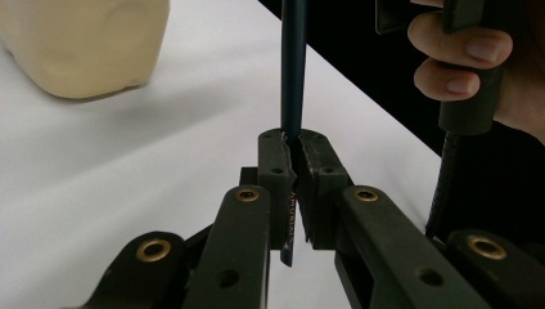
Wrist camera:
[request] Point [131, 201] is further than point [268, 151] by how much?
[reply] Point [131, 201] sits 7.4 centimetres further back.
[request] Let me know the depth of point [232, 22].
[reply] Point [232, 22] sits about 38.8 centimetres away.
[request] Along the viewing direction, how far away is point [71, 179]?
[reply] About 16.2 centimetres from the camera.
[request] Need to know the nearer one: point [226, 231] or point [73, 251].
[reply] The closer one is point [226, 231].
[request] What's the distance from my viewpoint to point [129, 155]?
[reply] Around 18.9 centimetres.
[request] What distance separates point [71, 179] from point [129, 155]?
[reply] ~3.7 centimetres
